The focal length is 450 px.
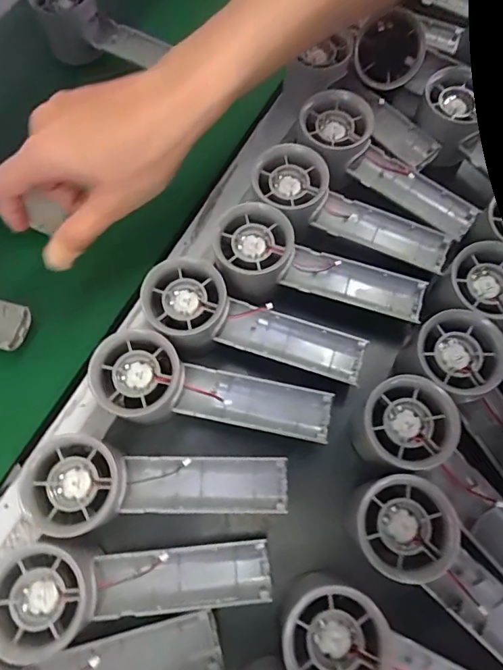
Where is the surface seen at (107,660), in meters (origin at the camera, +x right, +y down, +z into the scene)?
(-0.085, 0.192, 0.267)

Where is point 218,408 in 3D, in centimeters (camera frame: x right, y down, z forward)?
(-2.3, 5.0, 31.1)

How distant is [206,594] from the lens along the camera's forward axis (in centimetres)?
27.5

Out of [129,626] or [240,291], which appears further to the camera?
[240,291]

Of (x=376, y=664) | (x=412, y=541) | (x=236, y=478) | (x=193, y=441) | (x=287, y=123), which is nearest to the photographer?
(x=376, y=664)

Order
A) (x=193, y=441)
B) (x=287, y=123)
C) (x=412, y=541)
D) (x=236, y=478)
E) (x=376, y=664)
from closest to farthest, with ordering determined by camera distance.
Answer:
(x=376, y=664), (x=412, y=541), (x=236, y=478), (x=193, y=441), (x=287, y=123)

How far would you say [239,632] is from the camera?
29.2cm

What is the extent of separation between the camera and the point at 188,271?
0.32 metres

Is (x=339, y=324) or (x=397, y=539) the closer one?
(x=397, y=539)

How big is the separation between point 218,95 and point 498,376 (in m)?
0.24

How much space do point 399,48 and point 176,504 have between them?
15.60 inches

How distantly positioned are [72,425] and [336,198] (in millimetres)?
265

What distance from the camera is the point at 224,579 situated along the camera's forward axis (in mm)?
280

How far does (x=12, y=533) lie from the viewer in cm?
30.9

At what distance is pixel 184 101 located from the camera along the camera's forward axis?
248mm

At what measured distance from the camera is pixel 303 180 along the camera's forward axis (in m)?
0.35

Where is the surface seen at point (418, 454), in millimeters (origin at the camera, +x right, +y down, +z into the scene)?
(104, 74, 281)

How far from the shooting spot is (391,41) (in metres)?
0.38

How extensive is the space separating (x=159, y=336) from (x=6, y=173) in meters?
0.13

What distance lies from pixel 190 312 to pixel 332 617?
8.09 inches

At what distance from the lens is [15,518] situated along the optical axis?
1.025 ft

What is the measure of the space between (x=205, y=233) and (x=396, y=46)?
0.22 meters

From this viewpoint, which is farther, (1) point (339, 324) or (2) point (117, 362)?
(1) point (339, 324)
